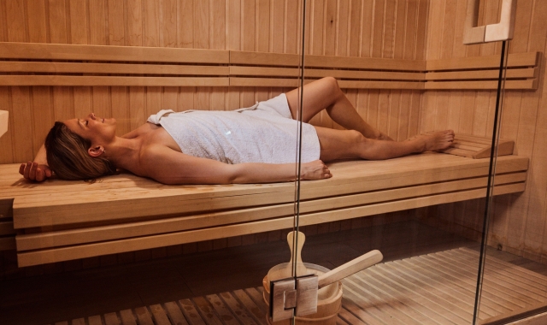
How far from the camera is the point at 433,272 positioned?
125 cm

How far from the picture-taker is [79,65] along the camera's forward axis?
112 centimetres

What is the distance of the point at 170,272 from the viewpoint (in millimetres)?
1249

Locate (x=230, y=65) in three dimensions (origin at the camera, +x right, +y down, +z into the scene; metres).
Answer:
(-0.13, -0.29, 1.39)

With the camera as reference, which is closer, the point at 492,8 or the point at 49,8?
the point at 49,8

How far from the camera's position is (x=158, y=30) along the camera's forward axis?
4.06ft

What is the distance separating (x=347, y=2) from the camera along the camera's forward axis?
3.52ft

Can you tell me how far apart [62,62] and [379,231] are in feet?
2.91

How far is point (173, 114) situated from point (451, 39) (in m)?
0.78

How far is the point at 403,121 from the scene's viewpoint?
3.85ft

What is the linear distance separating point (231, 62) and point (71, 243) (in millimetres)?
676

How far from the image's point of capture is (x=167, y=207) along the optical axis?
123 cm

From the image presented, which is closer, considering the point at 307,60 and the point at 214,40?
the point at 307,60

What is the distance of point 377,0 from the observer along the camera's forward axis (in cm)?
109

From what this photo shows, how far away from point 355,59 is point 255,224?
0.50m

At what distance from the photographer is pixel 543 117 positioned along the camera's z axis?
1437mm

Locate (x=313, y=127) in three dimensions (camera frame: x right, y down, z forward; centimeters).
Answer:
(10, -9, 111)

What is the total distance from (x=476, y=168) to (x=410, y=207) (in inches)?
9.5

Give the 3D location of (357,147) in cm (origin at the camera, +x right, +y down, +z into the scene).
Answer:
(22, -4, 119)

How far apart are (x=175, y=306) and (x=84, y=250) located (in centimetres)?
29

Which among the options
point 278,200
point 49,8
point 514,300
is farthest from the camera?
point 514,300

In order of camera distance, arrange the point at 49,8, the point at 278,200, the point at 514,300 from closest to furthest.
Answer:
the point at 49,8, the point at 278,200, the point at 514,300

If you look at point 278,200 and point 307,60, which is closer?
point 307,60
